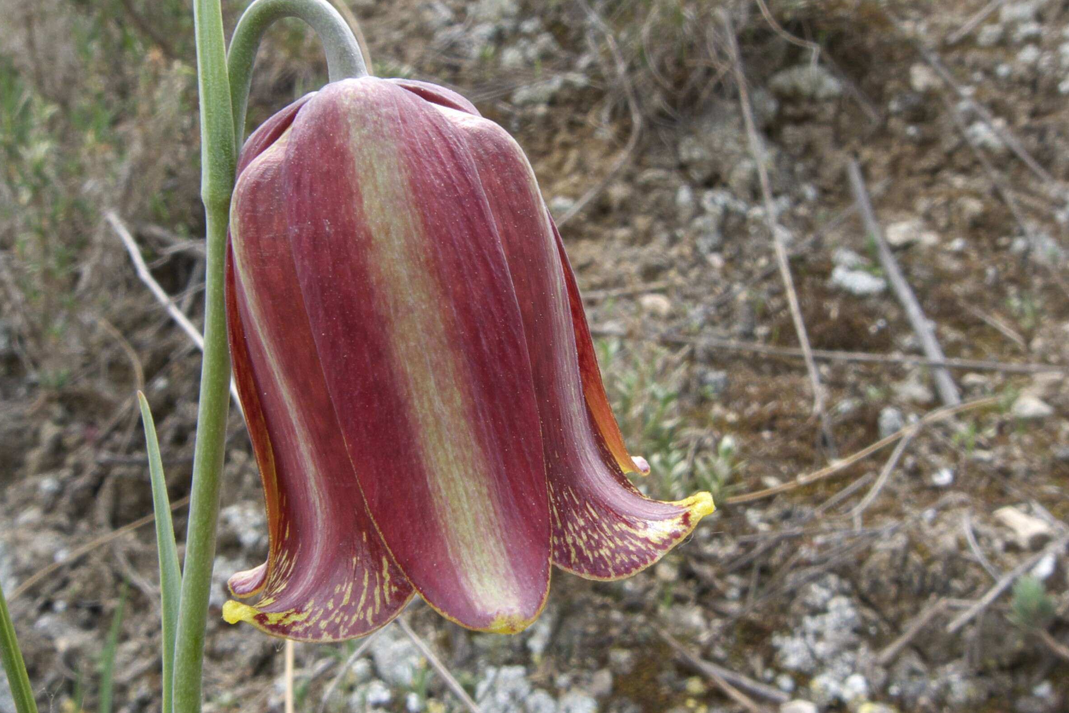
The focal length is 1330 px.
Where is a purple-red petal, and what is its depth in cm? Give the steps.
Location: (420, 347)
Edge pixels: (349, 83), (500, 628)
Size in the image = √((500 - 349)² + (628 - 83)²) = 566 px
True size ≈ 3.7 cm
Distance = focal length × true size / size in the image = 1330 × 3.7 / 566 = 8.7 cm
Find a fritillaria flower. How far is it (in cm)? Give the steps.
Location: (420, 375)
Edge pixels: (340, 82), (487, 626)
Size in the image = √((487 - 340)² + (626 - 82)²) = 564 px
True size ≈ 3.7 cm
Distance = focal length × true size / size in the image = 1330 × 3.7 / 564 = 8.7 cm
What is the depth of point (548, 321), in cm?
9.2
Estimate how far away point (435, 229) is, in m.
0.086
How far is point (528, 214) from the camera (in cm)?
9.1
